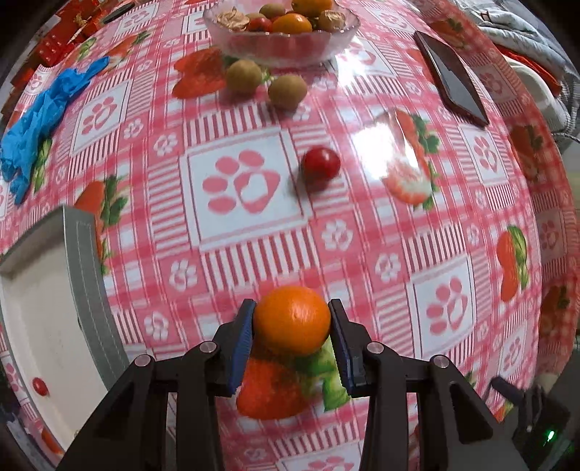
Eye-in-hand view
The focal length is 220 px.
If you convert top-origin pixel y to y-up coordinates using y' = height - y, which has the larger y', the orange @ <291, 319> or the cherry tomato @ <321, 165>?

the cherry tomato

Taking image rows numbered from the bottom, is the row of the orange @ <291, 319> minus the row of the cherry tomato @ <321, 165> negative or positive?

negative

